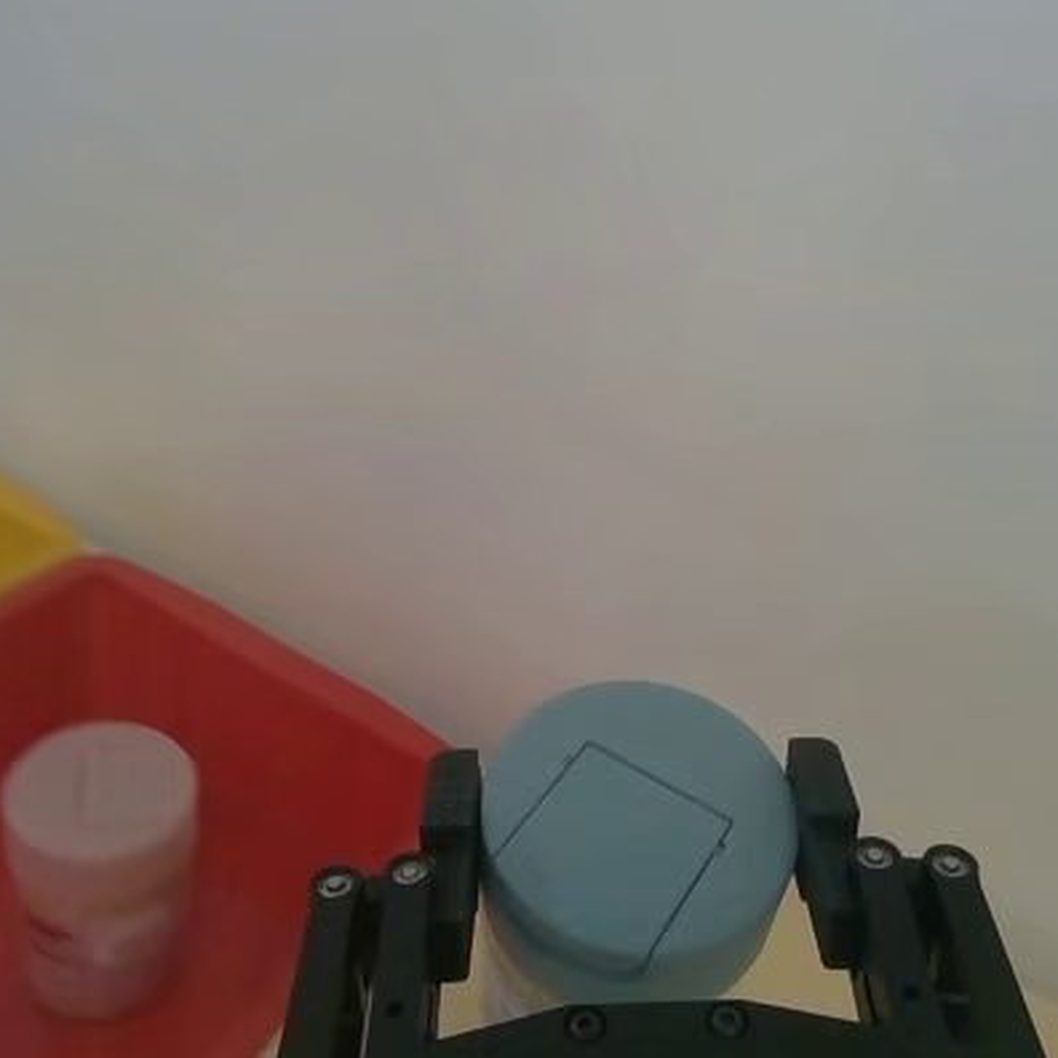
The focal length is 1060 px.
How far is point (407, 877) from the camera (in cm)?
14.7
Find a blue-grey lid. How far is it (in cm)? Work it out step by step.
Position in the image: (626, 829)
Endpoints: (486, 855), (795, 831)
Apparent size = √((795 - 486)² + (855 - 831)²) = 310 px
Physical size ≈ 4.6 cm
Distance from the camera = focal length · physical size / apparent size = 1060 · 4.6 / 310 = 15.7 cm
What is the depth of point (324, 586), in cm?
45.5
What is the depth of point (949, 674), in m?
0.350
